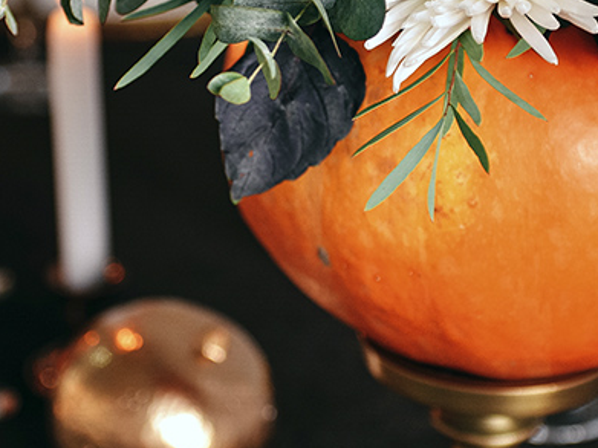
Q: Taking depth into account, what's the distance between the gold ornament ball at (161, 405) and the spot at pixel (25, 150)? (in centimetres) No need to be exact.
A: 37 centimeters
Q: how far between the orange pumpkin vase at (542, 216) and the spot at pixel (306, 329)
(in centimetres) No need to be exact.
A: 32 centimeters
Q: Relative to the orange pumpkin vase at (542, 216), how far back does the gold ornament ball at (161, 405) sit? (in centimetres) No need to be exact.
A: 15 centimeters
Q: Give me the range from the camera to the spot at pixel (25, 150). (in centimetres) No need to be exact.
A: 115 centimeters
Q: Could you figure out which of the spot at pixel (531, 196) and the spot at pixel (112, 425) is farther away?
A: The spot at pixel (112, 425)
